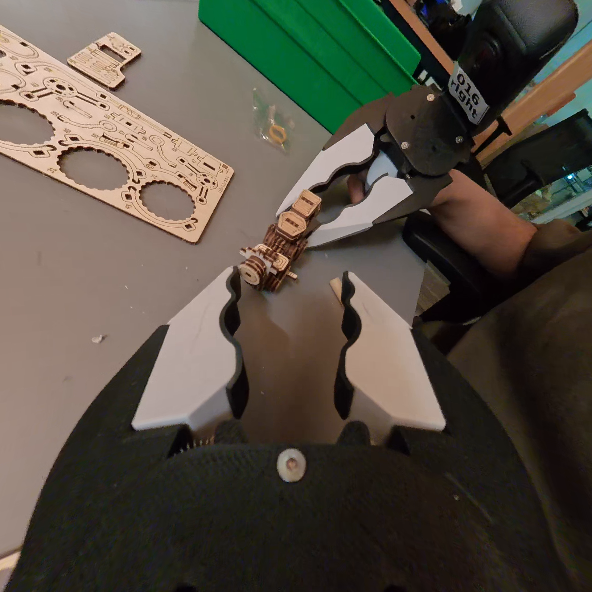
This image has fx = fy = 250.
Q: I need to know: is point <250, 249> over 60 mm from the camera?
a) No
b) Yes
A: b) Yes
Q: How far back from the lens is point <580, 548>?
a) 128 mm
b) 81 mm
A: a) 128 mm
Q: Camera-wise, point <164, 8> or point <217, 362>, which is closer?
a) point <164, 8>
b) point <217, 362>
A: b) point <217, 362>
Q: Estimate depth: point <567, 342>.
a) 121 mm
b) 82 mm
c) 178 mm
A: c) 178 mm
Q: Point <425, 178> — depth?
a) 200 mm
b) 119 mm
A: a) 200 mm
